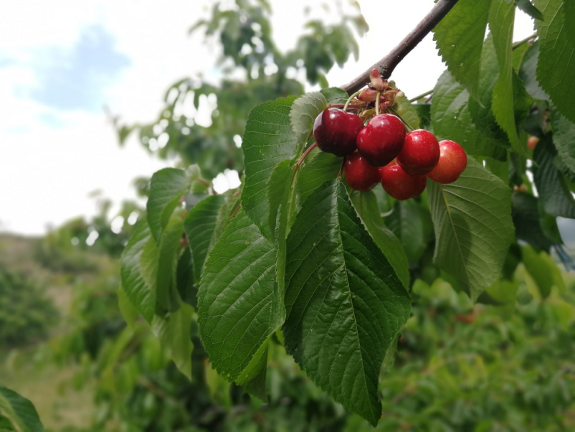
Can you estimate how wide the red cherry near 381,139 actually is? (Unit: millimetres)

Probably around 22 mm.

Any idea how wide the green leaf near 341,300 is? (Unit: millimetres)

About 50 mm.

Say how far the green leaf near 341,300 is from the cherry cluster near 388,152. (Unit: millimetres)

That's roughly 65 mm.

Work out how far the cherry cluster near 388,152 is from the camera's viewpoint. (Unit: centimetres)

I'd say 24.3 cm.

